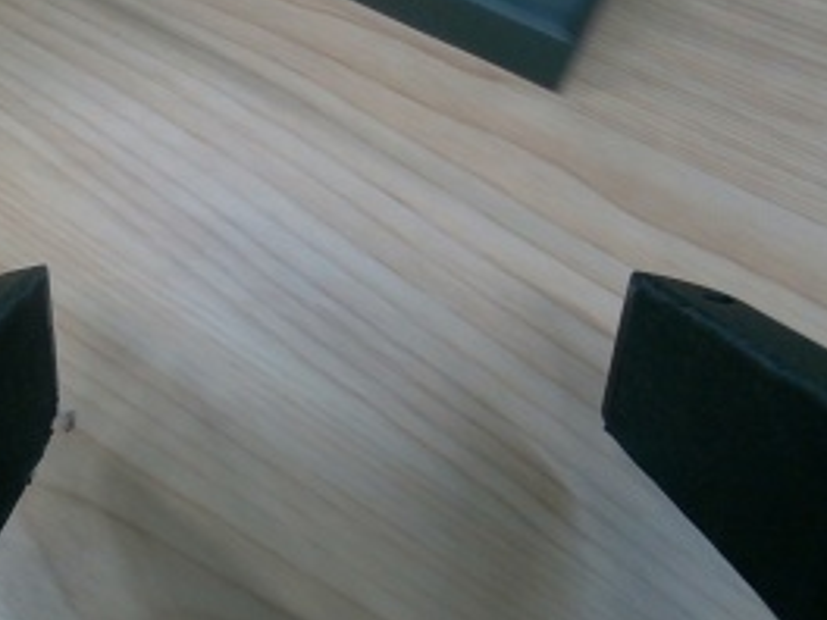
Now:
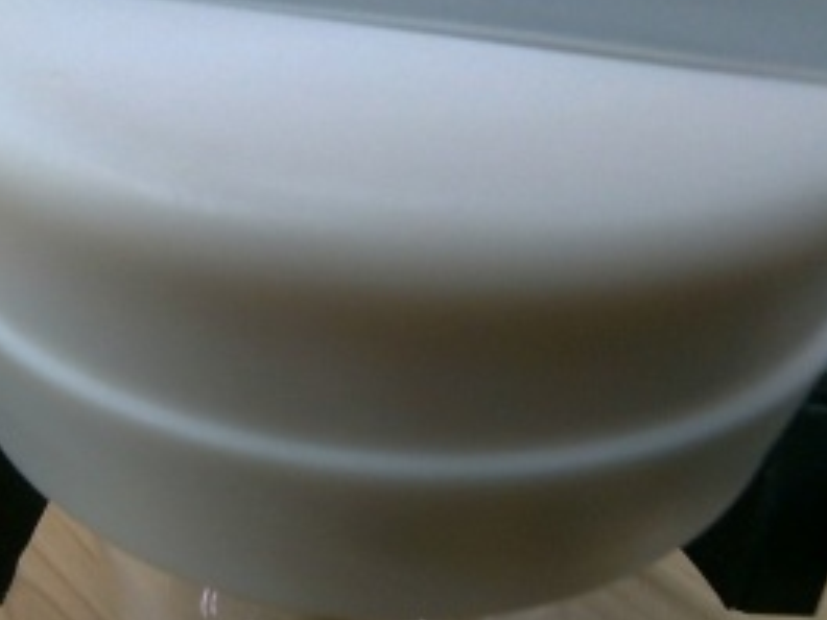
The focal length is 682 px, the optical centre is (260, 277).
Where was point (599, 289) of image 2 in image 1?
out of view
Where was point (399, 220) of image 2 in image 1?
out of view
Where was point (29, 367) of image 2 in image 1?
out of view
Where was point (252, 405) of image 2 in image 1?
out of view
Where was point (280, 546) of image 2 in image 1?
out of view
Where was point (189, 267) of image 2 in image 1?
out of view
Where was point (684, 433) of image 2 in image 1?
out of view
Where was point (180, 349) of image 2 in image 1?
out of view
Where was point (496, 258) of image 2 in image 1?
out of view
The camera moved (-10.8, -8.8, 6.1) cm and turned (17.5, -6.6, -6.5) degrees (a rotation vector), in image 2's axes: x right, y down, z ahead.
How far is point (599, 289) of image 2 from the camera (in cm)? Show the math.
Match in image 1: out of view, so can't triangulate
Depth ~ 4.0 cm
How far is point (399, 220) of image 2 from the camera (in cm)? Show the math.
Match in image 1: out of view, so can't triangulate
Depth ~ 4.0 cm
